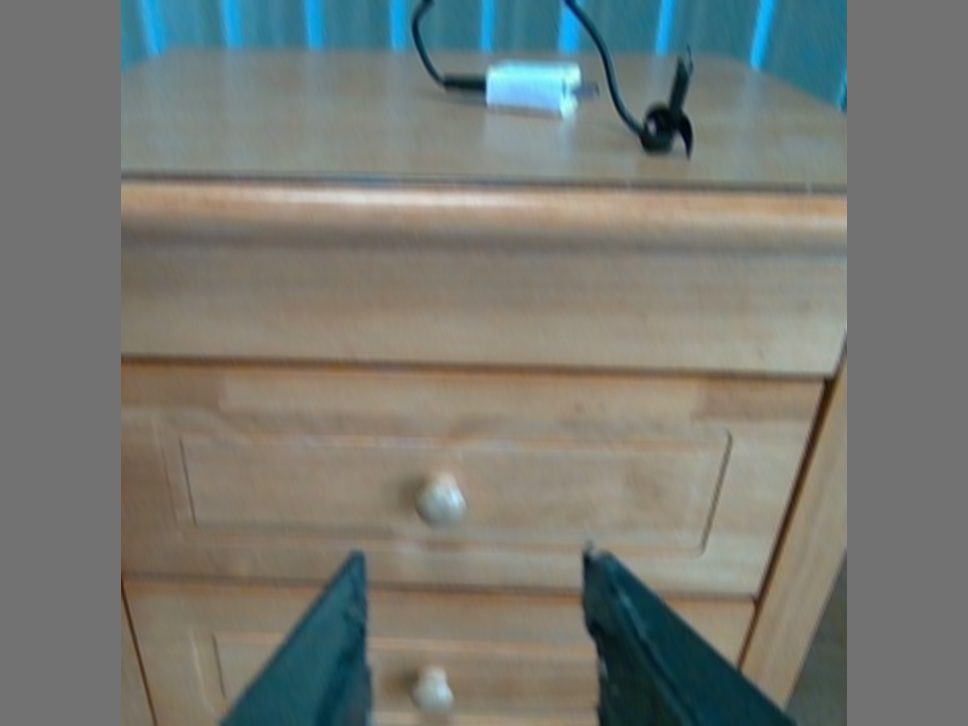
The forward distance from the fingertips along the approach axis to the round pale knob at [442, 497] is 24 cm.
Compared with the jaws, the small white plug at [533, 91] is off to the right.
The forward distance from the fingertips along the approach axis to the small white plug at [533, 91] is 38 cm.
